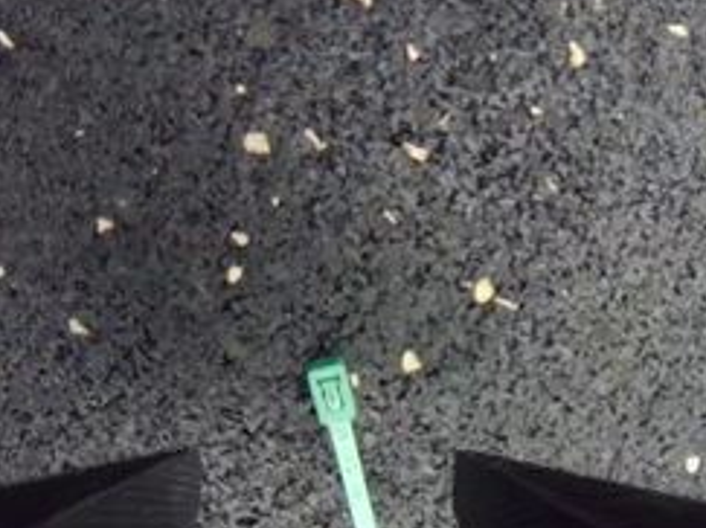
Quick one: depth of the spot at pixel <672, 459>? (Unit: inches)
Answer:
The camera is 5.9 in from the spot at pixel <672, 459>.
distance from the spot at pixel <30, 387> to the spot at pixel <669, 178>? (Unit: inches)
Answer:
roughly 6.1 in
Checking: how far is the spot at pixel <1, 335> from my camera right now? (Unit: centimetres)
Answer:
Somewhere near 13.1 cm.
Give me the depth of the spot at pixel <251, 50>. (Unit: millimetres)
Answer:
I'd say 131 mm.
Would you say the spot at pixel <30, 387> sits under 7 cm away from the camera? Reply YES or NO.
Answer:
NO
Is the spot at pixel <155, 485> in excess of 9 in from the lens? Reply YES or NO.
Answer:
NO
